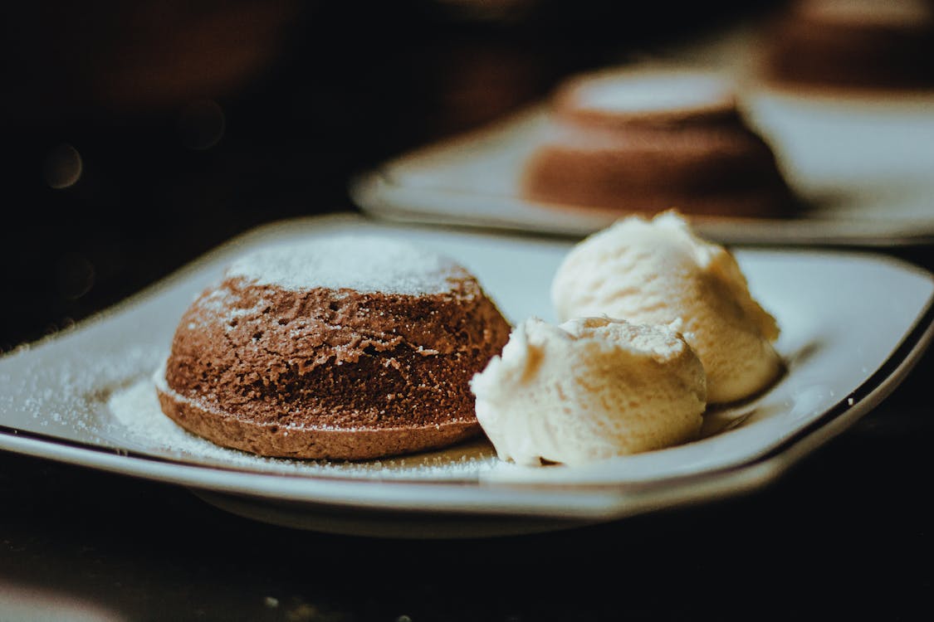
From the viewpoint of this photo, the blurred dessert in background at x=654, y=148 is 52.5 cm away.
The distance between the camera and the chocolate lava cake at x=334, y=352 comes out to 32.7 cm.
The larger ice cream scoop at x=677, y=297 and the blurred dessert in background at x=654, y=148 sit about 19.2 cm from each other.
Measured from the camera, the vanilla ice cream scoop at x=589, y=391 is 30.2 cm away.
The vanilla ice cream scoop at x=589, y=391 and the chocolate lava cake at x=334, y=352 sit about 5.6 cm from each other.
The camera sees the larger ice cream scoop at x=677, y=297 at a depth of 34.1 cm.
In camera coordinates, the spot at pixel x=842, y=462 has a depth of 33.7 cm.
